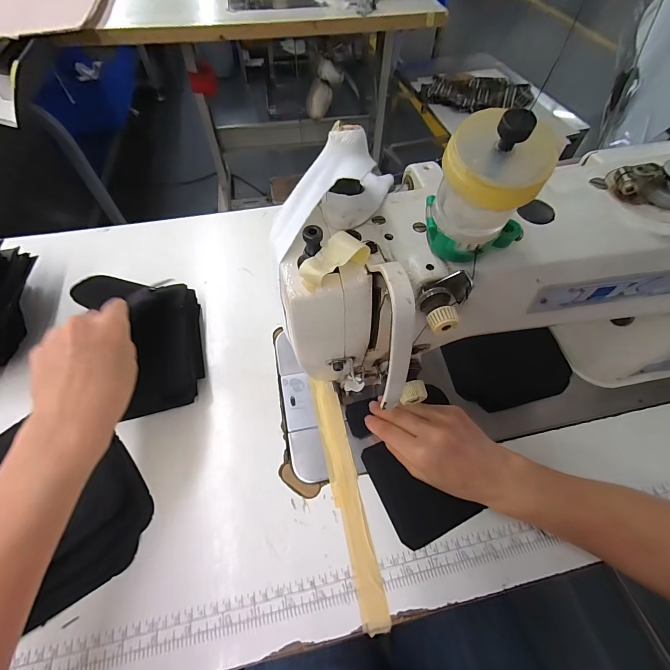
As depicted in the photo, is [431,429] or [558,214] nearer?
[558,214]

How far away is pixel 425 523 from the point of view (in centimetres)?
30.2

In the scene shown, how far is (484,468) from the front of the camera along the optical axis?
0.28 metres

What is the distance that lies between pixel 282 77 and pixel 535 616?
2.72 meters

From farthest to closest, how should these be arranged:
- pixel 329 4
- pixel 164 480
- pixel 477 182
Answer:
1. pixel 329 4
2. pixel 164 480
3. pixel 477 182

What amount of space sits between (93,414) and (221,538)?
0.513ft

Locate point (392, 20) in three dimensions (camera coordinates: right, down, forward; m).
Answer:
(0.186, -1.024, 1.105)

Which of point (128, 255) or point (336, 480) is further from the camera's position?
point (128, 255)

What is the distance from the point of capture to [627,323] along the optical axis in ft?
1.02

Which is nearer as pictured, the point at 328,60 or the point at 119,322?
the point at 119,322

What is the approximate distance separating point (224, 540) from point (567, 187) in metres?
0.37

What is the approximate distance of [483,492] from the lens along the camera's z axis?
0.28 m

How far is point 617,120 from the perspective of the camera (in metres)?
0.42

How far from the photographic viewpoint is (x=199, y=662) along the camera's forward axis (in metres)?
0.26

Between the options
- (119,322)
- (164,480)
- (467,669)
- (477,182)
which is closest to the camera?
(477,182)

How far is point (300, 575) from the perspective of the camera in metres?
0.28

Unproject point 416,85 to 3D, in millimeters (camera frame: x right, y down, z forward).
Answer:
(326, -1003, 1363)

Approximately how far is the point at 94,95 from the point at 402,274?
2381mm

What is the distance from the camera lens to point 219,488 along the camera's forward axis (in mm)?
321

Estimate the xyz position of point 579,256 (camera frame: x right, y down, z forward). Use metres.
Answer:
(0.133, -0.042, 0.185)

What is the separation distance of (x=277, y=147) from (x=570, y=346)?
1.72 m

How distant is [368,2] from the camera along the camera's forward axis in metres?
1.08

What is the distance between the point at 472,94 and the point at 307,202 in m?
1.47
